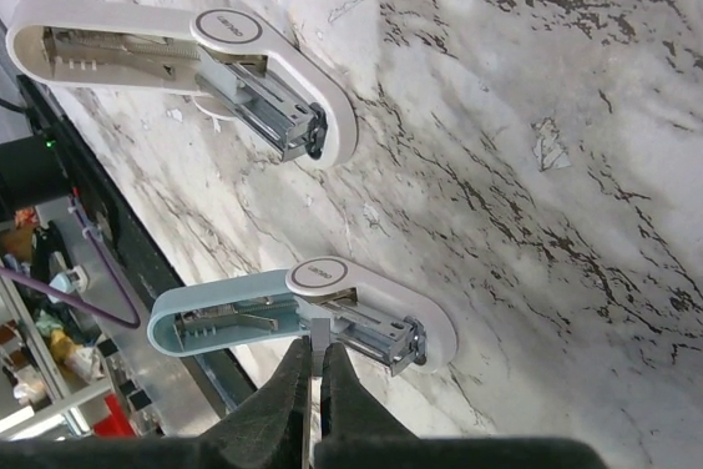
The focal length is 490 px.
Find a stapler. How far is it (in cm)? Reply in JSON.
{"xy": [222, 56], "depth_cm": 15.3}
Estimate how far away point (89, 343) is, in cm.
211.0
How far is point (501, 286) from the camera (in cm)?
13.6
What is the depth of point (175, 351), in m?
0.181
